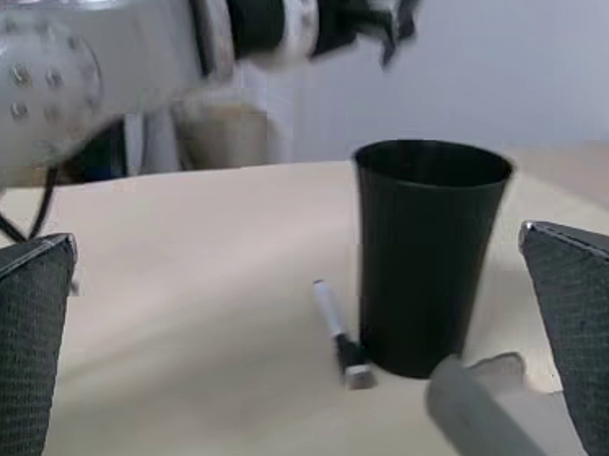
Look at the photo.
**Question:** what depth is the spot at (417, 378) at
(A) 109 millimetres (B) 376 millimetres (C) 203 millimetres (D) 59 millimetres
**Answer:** (B)

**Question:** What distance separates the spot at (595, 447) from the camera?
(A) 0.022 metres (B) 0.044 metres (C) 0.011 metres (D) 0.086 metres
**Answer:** (D)

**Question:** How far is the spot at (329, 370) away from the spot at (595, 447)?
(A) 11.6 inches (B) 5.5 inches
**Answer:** (A)

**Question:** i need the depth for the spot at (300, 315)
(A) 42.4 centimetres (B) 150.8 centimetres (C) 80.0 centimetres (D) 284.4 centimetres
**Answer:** (A)

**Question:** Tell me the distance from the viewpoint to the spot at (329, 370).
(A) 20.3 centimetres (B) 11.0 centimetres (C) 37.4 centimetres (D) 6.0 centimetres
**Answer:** (C)

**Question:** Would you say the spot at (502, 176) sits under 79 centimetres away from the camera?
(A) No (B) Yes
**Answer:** (B)

